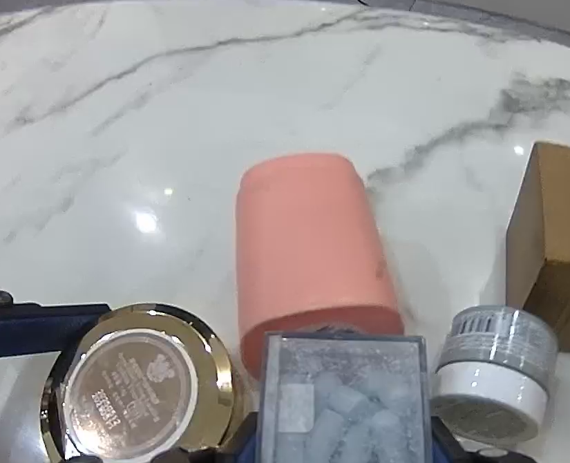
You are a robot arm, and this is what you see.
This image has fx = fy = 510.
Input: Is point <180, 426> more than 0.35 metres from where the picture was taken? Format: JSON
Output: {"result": false}
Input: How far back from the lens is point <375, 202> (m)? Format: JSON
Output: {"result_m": 0.240}
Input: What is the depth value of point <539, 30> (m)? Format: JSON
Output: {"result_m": 1.069}
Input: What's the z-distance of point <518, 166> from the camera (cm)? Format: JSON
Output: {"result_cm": 24.7}
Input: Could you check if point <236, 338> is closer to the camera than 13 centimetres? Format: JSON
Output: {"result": false}
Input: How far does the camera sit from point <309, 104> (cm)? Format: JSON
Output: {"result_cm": 29.4}
